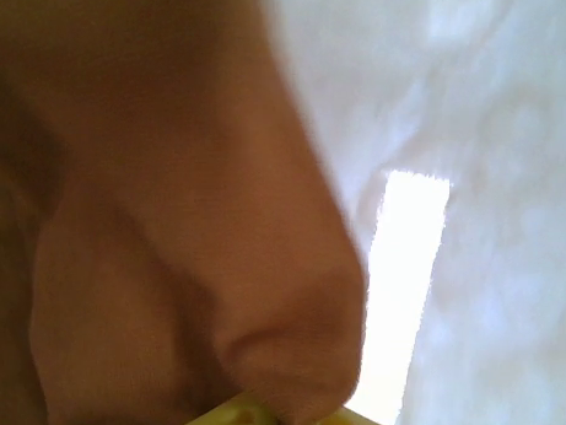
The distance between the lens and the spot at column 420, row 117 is 14.9 centimetres.
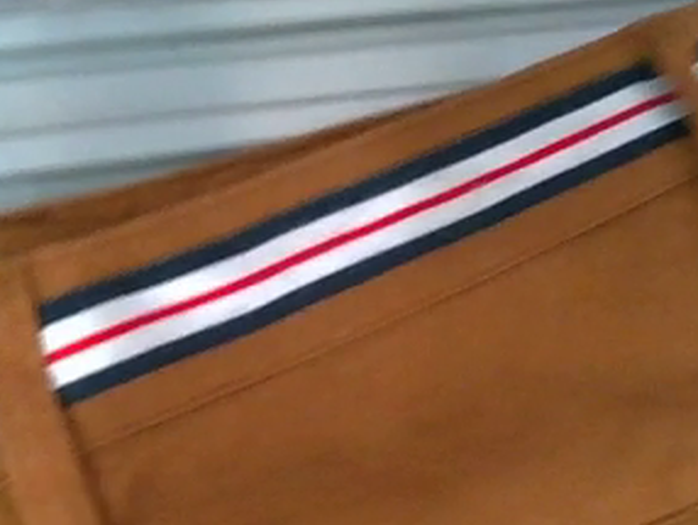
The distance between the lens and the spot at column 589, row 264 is 23.5 centimetres.
